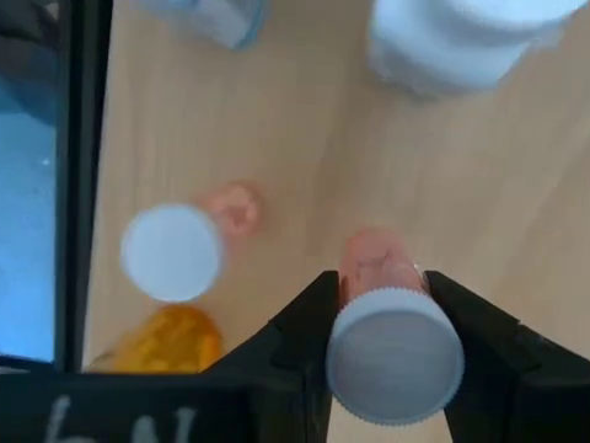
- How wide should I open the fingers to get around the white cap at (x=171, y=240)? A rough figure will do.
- About 3 cm, judging by the image.
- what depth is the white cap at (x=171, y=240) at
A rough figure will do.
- I'd say 10 cm.
